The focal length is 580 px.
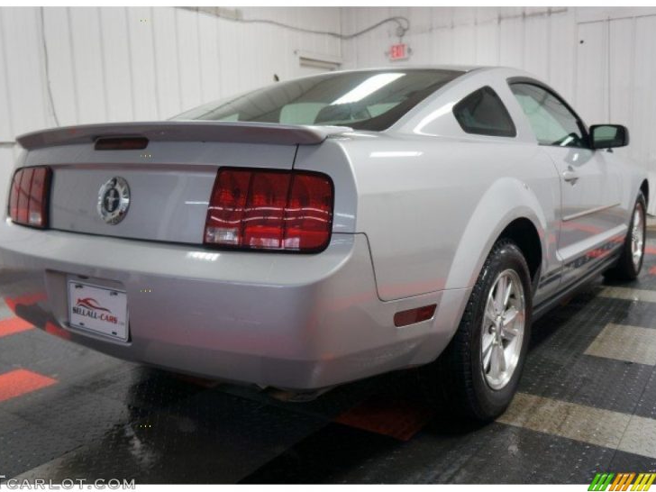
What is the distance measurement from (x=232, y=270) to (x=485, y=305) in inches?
34.1

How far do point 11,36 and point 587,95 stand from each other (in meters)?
6.58

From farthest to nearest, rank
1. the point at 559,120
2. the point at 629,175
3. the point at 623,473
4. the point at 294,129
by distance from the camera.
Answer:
the point at 629,175
the point at 559,120
the point at 623,473
the point at 294,129

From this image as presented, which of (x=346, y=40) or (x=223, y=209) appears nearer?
(x=223, y=209)

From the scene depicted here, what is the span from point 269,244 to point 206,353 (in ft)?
1.02

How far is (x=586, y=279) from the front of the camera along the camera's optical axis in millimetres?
2964

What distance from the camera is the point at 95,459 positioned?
1.79 m

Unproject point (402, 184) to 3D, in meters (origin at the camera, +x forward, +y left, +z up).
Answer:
(1.51, -0.19, 0.16)

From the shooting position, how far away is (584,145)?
2.93 metres

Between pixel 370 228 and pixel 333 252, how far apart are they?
0.38ft

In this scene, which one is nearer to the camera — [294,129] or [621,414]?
[294,129]

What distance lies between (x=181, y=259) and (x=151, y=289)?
0.11 meters

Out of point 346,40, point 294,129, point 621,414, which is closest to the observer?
point 294,129

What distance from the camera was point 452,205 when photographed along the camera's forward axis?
1672 mm

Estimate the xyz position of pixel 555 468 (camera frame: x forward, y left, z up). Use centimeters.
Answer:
(169, -65, -64)

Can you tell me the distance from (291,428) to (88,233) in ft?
2.97

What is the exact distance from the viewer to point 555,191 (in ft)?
7.67

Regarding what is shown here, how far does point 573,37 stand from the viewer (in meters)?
7.49

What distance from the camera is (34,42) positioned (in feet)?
17.0

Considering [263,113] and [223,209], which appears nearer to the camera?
[223,209]

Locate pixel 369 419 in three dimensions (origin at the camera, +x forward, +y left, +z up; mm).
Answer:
(2018, -141, -599)

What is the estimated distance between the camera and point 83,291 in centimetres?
163

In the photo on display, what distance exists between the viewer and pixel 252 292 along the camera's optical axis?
1322 millimetres
